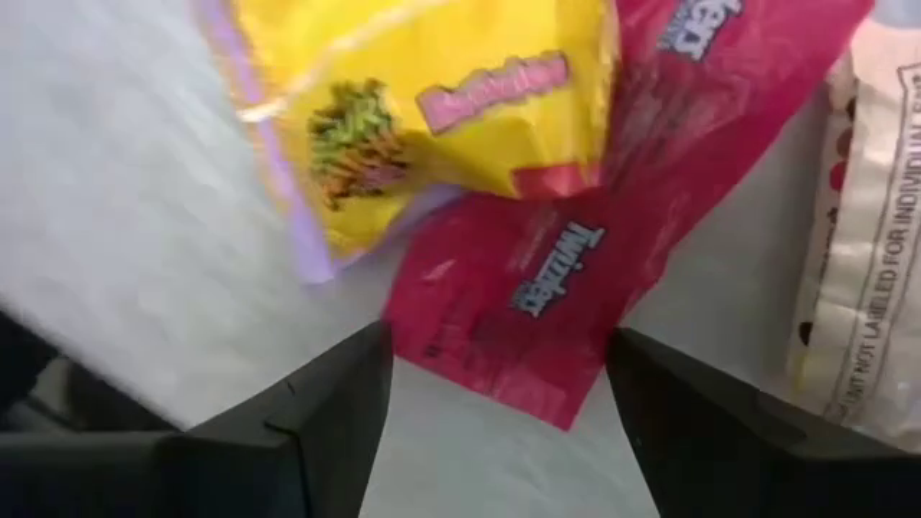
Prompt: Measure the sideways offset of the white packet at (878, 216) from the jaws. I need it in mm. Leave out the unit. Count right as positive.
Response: 60

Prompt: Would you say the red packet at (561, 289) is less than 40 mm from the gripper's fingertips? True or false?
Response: True.

